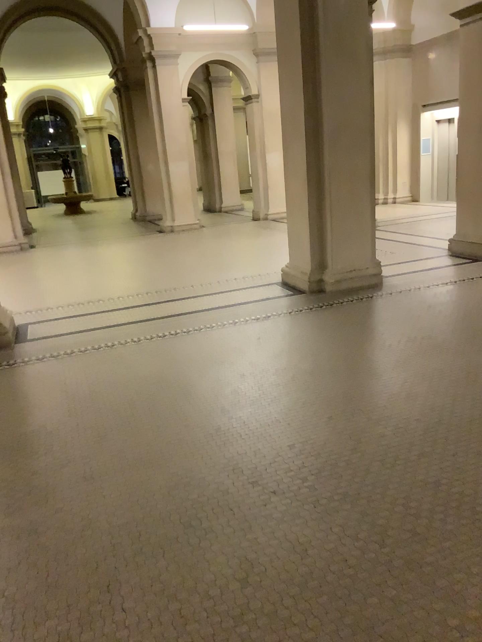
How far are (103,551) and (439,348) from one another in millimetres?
2949

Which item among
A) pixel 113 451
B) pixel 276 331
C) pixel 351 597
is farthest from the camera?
pixel 276 331

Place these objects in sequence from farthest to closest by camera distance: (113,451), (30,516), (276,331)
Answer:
(276,331) → (113,451) → (30,516)

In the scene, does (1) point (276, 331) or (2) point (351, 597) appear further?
(1) point (276, 331)

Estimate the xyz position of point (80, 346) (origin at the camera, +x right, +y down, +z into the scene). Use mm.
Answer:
(-1458, 294, 4879)

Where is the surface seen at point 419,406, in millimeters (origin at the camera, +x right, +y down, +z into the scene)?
(1109, 572, 3301)

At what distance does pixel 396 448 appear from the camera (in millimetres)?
2871

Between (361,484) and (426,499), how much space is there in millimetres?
307

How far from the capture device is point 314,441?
3.02 metres

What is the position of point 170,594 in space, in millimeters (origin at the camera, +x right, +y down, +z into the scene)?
(-261, 1057, 2010)

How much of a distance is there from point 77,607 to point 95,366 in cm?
263

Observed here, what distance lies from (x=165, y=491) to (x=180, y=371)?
1591mm

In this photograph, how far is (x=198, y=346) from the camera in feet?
15.4

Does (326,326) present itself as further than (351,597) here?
Yes

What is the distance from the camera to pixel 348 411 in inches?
131

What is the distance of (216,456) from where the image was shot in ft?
9.71

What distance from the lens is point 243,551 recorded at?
7.26 ft

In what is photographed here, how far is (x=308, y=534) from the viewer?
228 centimetres

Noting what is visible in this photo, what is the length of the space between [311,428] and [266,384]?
28.3 inches

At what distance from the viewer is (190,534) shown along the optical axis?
234cm

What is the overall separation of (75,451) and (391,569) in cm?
190

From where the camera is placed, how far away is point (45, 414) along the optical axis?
12.1 feet
